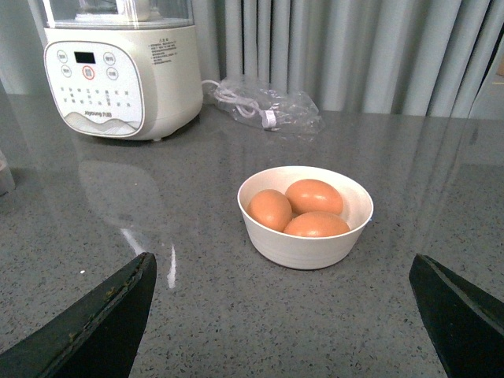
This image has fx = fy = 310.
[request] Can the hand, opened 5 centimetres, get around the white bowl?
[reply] no
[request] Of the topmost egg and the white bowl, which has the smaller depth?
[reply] white bowl
